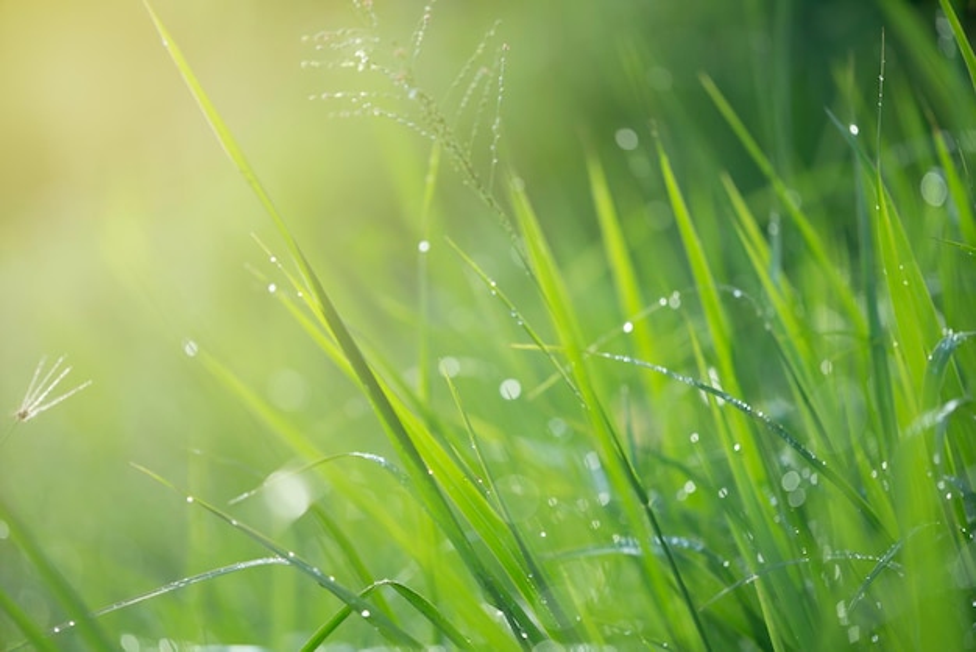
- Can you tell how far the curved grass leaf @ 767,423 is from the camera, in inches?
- about 23 in
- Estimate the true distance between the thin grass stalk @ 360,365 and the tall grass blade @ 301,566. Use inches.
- about 3 in
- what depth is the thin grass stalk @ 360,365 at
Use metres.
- about 0.53 m
